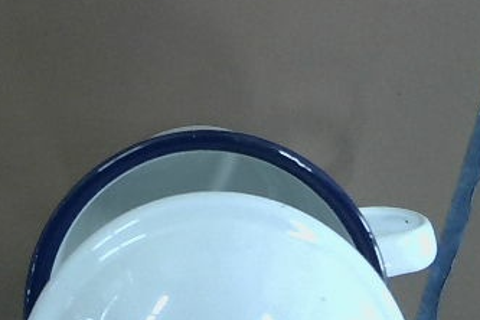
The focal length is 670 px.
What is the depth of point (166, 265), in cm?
16.1
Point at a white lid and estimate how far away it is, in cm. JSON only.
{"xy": [227, 300], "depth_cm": 15.8}
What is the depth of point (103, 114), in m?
0.30
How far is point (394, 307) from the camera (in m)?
0.17
